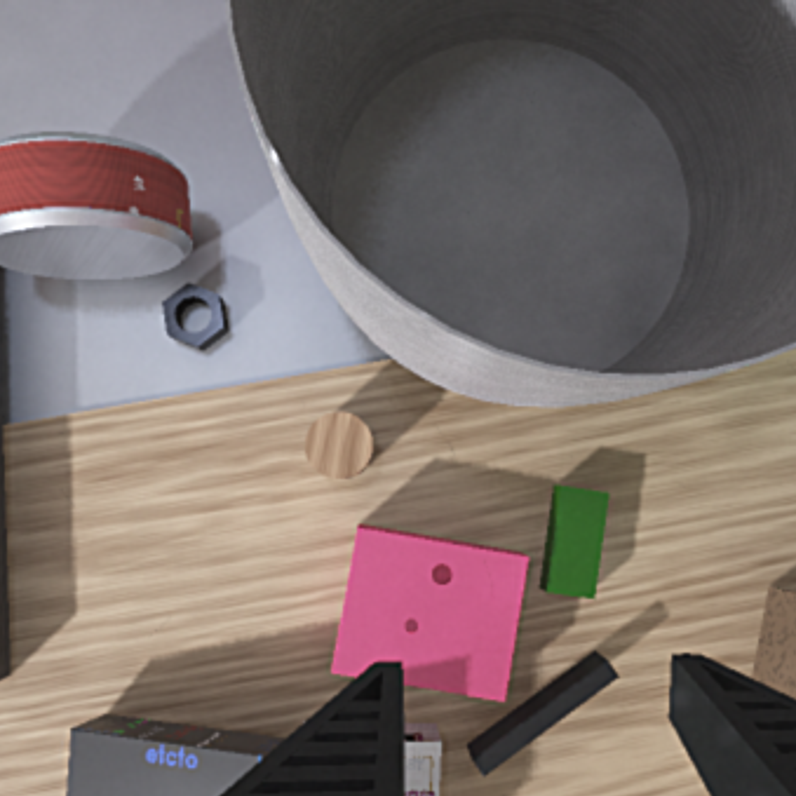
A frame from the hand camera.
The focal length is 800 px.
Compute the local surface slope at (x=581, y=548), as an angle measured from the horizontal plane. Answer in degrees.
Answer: around 0 degrees
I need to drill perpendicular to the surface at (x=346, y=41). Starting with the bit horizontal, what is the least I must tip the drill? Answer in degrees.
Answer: around 8 degrees
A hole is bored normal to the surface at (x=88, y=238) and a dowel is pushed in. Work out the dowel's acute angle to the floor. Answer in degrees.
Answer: around 0 degrees
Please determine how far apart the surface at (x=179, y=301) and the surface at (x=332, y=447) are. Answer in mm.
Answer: around 98 mm
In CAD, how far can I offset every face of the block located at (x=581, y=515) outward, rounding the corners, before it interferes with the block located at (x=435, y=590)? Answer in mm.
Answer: around 12 mm
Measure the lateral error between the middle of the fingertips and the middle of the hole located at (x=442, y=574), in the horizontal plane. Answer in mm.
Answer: around 6 mm
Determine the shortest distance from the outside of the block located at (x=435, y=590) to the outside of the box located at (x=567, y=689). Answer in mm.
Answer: around 13 mm
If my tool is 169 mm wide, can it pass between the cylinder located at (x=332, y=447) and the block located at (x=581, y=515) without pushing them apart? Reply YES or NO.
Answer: NO
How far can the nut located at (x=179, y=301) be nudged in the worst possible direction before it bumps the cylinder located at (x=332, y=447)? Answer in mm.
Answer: around 61 mm
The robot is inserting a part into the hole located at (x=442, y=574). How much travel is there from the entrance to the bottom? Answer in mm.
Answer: around 5 mm
